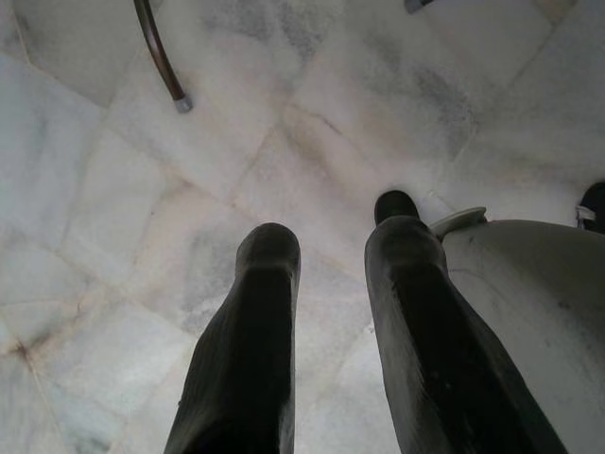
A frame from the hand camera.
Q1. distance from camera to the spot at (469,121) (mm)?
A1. 570 mm

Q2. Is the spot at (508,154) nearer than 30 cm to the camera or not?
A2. no

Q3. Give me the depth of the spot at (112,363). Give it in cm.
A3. 69.9 cm

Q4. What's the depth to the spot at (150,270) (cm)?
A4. 66.4 cm

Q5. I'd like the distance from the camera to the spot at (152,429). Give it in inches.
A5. 27.8 in

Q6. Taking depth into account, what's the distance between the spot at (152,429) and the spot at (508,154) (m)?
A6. 0.771 m

